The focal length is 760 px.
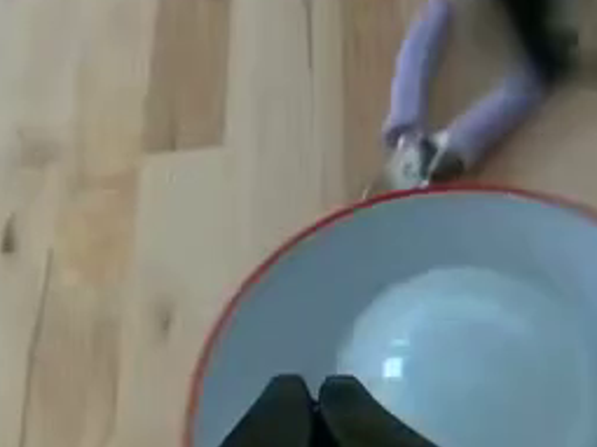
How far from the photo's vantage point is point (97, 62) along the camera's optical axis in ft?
1.393

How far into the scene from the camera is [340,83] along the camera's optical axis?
0.378m

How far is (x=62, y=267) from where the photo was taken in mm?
371

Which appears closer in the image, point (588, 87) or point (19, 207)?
point (588, 87)

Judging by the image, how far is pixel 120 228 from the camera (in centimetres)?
37.3

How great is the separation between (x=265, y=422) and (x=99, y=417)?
0.884 feet

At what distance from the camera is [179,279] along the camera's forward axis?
35.3 centimetres

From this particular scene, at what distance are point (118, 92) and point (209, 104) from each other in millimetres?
56

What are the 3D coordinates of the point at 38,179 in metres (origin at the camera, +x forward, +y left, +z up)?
(0.399, 0.139, 0.024)

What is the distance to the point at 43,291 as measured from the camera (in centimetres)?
36.8

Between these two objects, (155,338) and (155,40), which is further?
(155,40)

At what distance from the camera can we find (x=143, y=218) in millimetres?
372

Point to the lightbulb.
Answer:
[469,373]

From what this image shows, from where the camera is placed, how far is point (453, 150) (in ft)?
1.086

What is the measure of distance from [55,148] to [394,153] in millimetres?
184

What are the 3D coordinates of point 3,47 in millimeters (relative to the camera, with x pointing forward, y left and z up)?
(448, 176, 104)

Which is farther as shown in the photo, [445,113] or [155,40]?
[155,40]

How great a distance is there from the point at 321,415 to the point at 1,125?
1.259 feet
